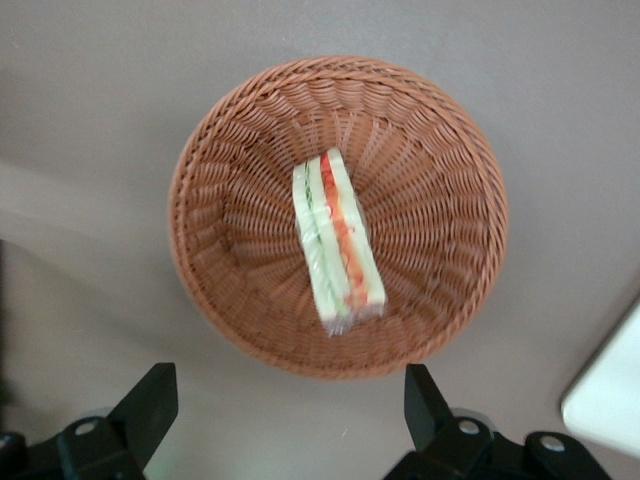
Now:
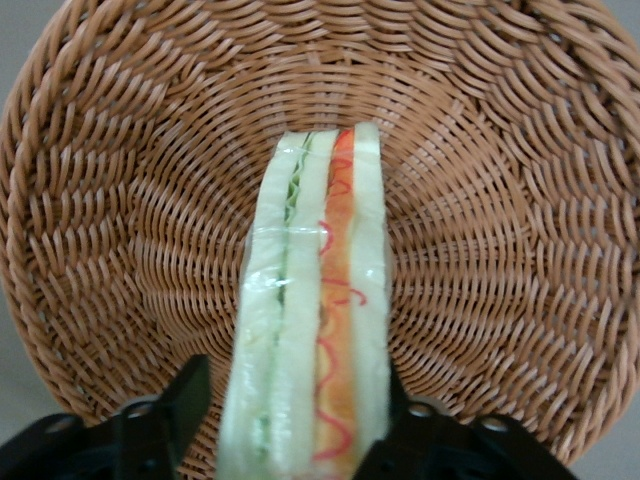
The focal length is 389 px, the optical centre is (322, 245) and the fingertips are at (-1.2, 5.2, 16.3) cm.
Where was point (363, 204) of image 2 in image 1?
[341, 189]
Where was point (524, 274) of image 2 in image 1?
[442, 197]
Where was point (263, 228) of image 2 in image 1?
[301, 215]
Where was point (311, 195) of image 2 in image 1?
[317, 193]
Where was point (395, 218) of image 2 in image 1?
[364, 189]
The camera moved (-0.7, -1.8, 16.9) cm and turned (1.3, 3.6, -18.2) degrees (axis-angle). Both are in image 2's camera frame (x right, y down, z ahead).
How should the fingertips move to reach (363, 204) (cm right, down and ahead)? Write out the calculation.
Match in image 1: (341, 189)
Lens distortion: small
With the camera's turn undone = (341, 189) rotated by (-1.3, -3.6, 18.2) degrees = (332, 203)
Shift in x = 332 − 363 = -31 px
Pixels from centre = 332 − 322 = 10 px
Depth = (focal length × move right − pixels from centre × move ahead) ÷ shift = (389 × (-0.7) − 10 × 16.9) ÷ (-31) = (-272.3 − 169) ÷ (-31) = -441.3 ÷ (-31) = 14.2 cm
Right of the camera = (x − centre x) × depth ÷ focal length = (363 − 322) × 14.2 ÷ 389 = 1.5 cm
Down from the camera = (y − centre y) × depth ÷ focal length = (204 − 245) × 14.2 ÷ 389 = -1.5 cm
From the fingertips = (right, down, depth) − fingertips = (1.5, -1.5, 14.2) − (-1.2, 5.2, 16.3) = (2.7, -6.7, -2.1) cm
Between the fingers? no
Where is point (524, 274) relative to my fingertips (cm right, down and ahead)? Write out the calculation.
Match in image 1: (442, 197)
Lens distortion: small
With the camera's turn undone = (442, 197) rotated by (-1.3, -3.6, 18.2) degrees = (423, 242)
Shift in x = 423 − 524 = -101 px
Pixels from centre = 423 − 322 = 101 px
Depth = (focal length × move right − pixels from centre × move ahead) ÷ shift = (389 × (-0.7) − 101 × 16.9) ÷ (-101) = (-272.3 − 1706.9) ÷ (-101) = -1979.2 ÷ (-101) = 19.6 cm
Right of the camera = (x − centre x) × depth ÷ focal length = (524 − 322) × 19.6 ÷ 389 = 10.2 cm
Down from the camera = (y − centre y) × depth ÷ focal length = (274 − 245) × 19.6 ÷ 389 = 1.5 cm
From the fingertips = (right, down, depth) − fingertips = (10.2, 1.5, 19.6) − (-1.2, 5.2, 16.3) = (11.4, -3.7, 3.3) cm
Between the fingers? no
